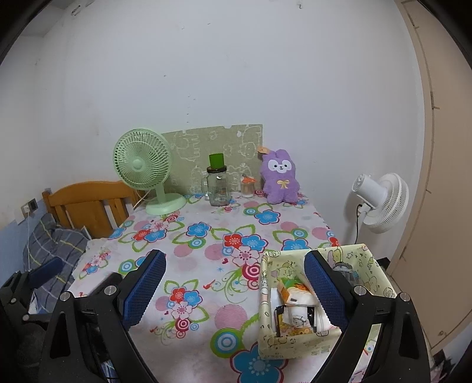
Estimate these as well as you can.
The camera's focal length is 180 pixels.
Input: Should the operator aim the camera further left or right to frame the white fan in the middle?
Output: Right
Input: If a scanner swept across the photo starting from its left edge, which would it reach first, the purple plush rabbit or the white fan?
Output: The purple plush rabbit
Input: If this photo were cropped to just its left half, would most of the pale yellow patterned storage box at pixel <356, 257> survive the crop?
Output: No
